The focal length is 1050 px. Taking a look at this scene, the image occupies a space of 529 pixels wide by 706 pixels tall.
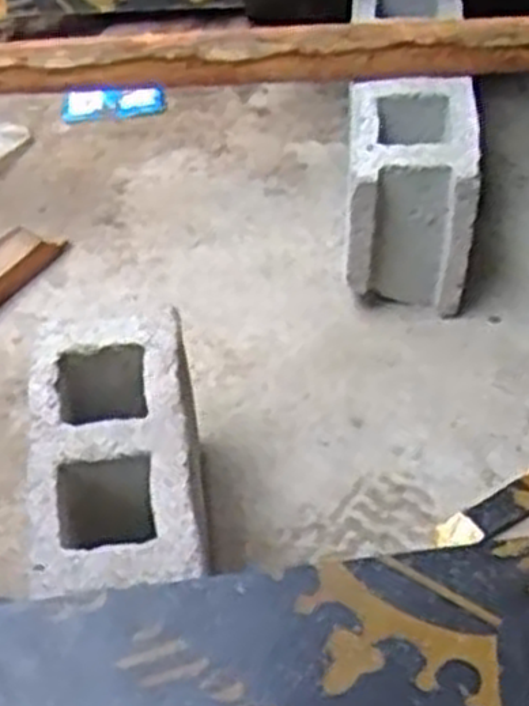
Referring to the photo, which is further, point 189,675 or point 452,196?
point 452,196

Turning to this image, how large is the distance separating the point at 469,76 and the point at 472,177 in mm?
155

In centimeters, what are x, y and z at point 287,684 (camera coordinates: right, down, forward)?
(1.3, 18.8, 59.0)

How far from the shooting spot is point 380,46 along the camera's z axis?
1074mm

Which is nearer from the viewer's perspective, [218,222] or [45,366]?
[45,366]

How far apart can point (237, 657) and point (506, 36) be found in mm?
708

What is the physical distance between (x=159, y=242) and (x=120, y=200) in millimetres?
99

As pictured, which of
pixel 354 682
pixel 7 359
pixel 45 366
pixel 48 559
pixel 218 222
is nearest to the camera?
pixel 354 682

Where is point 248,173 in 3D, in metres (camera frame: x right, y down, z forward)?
(-0.021, -0.229, 1.342)

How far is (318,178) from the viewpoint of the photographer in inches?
50.10

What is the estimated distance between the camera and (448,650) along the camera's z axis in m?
0.604

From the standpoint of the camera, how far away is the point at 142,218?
4.186 feet

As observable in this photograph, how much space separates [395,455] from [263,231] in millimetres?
363

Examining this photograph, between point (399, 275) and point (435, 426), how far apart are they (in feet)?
0.576

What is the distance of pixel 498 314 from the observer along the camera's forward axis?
3.614 ft

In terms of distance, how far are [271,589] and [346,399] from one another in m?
0.430

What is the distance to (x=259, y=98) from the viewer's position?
1.418 metres

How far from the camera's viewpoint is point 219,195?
1.301 metres

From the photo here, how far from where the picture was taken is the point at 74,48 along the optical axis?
1.075 m

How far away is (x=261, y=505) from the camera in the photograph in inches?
38.27

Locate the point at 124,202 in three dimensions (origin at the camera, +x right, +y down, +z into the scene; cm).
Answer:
(-17.3, -18.6, 129.1)

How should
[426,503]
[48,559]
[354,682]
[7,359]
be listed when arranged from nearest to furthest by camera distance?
[354,682] → [48,559] → [426,503] → [7,359]

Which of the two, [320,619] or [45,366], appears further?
[45,366]
